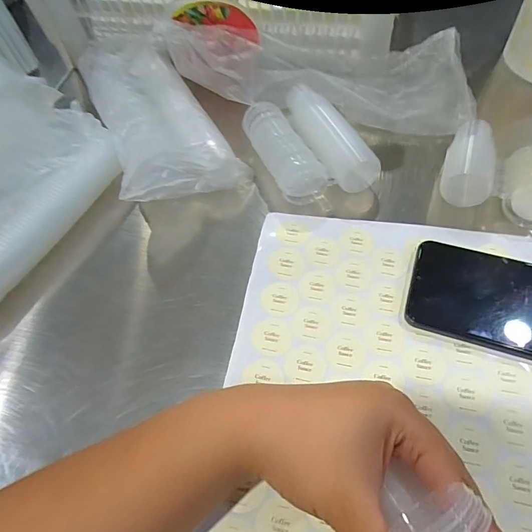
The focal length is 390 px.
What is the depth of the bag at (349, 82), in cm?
40.0
